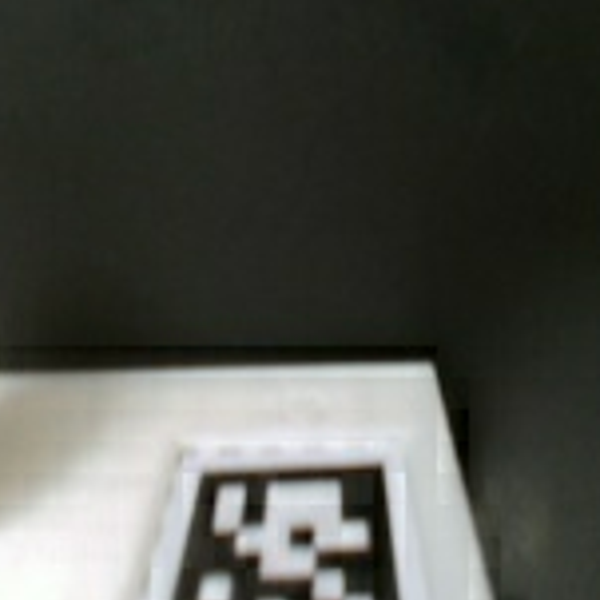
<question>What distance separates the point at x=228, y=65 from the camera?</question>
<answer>It's 8.1 cm away.</answer>
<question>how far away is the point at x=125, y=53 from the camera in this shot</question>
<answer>Somewhere near 8.1 cm.</answer>
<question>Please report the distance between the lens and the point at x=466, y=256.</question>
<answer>Approximately 8.4 cm.</answer>
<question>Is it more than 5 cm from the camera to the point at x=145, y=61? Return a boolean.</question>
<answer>True</answer>
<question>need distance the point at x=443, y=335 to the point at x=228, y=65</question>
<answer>Just about 3.5 cm.</answer>
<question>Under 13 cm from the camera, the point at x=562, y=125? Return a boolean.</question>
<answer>True</answer>
